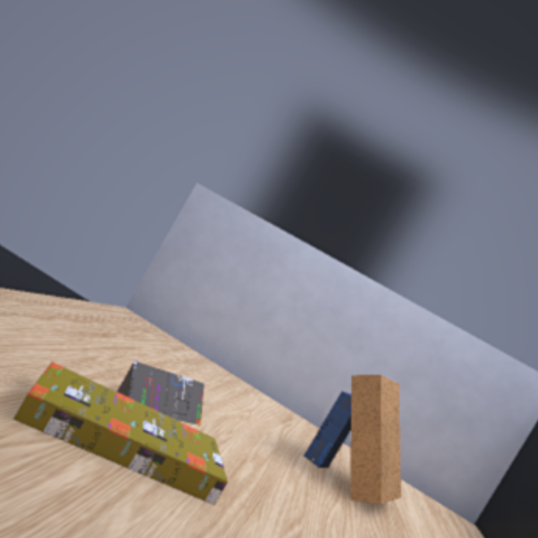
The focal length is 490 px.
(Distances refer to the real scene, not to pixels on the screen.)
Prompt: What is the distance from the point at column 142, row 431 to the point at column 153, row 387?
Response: 14.7 cm

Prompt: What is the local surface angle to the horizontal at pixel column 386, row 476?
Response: 59°

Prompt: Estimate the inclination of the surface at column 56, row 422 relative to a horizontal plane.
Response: 90°

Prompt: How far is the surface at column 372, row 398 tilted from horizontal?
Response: 89°

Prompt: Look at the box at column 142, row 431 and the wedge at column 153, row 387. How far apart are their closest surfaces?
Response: 4.2 cm

